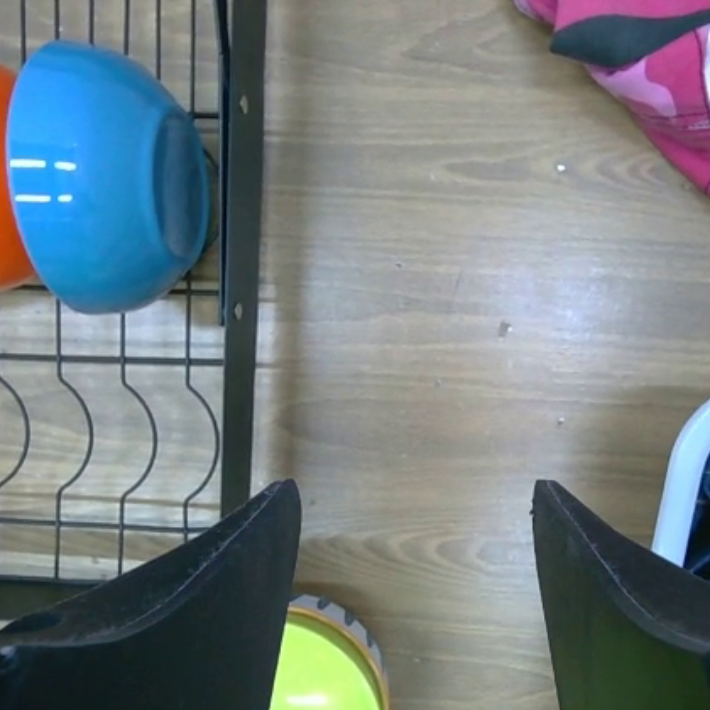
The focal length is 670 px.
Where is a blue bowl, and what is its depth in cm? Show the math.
Position in the image: (107, 164)
Edges: (108, 51), (108, 311)
Size in pixels = 311 − 51 = 260 px
Physical size ≈ 10.6 cm
Depth = focal length × physical size / size in pixels = 670 × 10.6 / 260 = 27.3 cm
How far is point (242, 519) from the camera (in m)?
0.117
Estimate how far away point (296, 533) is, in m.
0.146
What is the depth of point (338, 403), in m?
0.371
